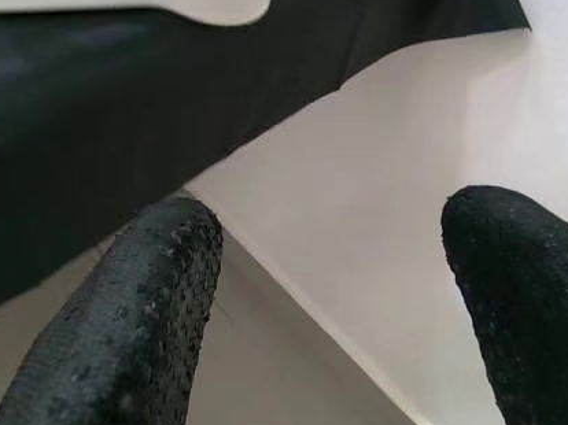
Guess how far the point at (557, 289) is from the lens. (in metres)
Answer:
Approximately 0.069 m
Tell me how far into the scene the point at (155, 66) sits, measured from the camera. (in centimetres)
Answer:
Approximately 26.0 cm
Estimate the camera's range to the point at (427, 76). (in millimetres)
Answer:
Approximately 542 mm
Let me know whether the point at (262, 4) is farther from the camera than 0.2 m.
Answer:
Yep
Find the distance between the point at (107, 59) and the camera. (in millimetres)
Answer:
Approximately 240 mm
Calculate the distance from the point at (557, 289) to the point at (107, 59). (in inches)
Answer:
Approximately 8.6 in
